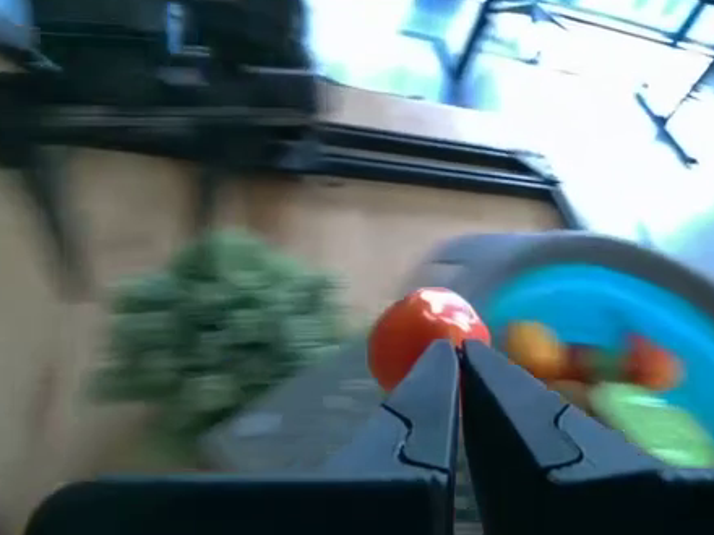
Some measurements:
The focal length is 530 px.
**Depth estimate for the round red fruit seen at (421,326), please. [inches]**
That's 4.6 in.

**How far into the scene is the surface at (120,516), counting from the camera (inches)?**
1.4 in from the camera.

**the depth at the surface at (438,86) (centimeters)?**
About 249.0 cm from the camera.

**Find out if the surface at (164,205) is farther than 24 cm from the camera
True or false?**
true

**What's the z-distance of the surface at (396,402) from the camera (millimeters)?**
I'd say 74 mm.

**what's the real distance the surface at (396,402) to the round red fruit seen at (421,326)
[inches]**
Roughly 1.7 in.

